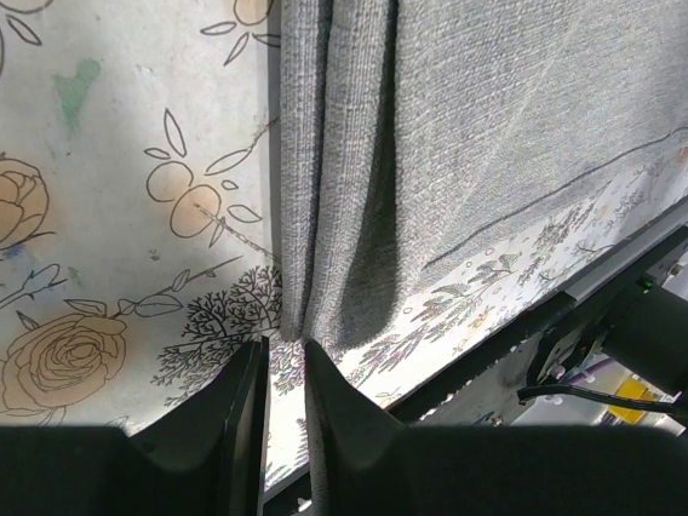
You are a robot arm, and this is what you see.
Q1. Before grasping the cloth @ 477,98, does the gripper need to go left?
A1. no

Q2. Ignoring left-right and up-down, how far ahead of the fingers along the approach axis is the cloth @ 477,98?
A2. ~1.8 in

